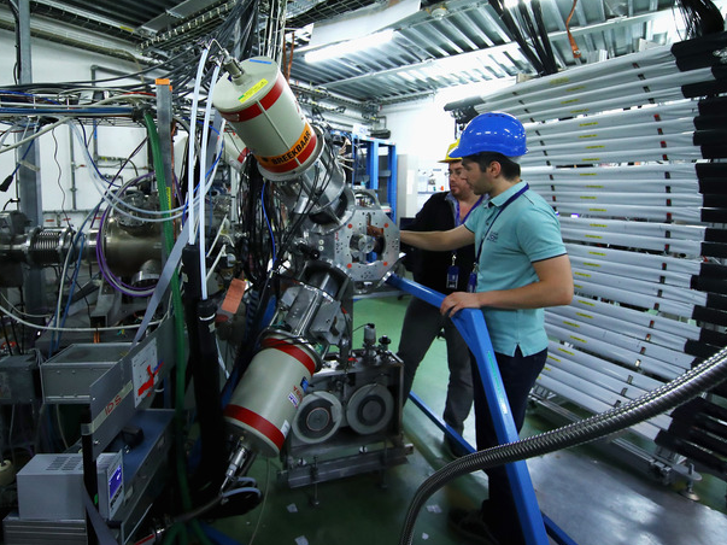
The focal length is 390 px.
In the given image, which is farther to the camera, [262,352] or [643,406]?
[262,352]

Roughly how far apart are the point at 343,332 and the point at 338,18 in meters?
2.73

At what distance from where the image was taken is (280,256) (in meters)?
1.54

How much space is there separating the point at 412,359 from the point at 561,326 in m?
1.03

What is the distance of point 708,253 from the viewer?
1877 mm

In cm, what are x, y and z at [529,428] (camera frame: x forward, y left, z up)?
(262, -110, -103)

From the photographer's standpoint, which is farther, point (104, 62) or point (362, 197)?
point (104, 62)

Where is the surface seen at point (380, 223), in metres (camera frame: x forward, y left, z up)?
(1.65, -0.07, 0.21)

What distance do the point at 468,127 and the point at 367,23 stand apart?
1898mm

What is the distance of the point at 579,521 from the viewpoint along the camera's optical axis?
1.87 metres

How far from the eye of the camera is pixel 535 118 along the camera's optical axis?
245 centimetres

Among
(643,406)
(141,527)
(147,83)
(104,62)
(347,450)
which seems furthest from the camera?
(104,62)

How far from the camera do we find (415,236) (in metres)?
2.04

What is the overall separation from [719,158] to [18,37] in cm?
344

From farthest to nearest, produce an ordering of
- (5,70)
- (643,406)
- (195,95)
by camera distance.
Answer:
1. (5,70)
2. (195,95)
3. (643,406)

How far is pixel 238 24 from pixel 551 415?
301 centimetres

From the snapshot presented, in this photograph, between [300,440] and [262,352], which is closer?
[262,352]

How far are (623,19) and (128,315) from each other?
14.4 feet

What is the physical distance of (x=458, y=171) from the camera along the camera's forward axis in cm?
208

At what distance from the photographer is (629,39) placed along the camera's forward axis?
385cm

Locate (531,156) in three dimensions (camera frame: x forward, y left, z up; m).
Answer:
(2.58, -1.12, 0.78)

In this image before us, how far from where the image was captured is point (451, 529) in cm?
180

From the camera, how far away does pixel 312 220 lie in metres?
1.59
